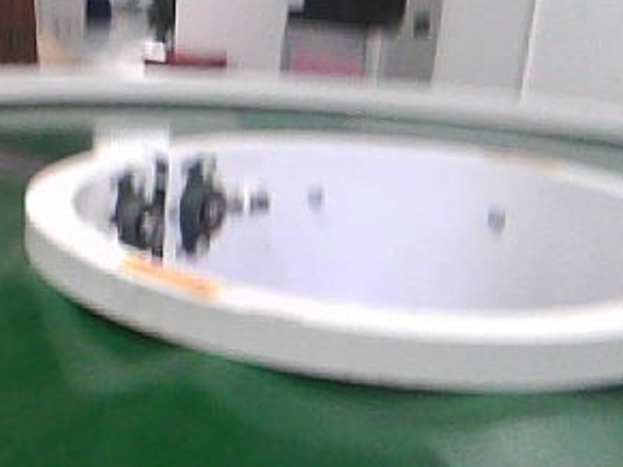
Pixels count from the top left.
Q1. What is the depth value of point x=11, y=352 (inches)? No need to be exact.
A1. 25 in

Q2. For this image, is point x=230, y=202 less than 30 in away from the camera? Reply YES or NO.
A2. NO

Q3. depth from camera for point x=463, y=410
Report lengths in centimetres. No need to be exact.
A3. 62 cm

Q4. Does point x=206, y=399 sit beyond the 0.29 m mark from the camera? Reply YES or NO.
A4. YES

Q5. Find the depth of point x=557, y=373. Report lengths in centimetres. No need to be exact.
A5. 66 cm

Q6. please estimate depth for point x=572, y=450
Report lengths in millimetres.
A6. 589 mm

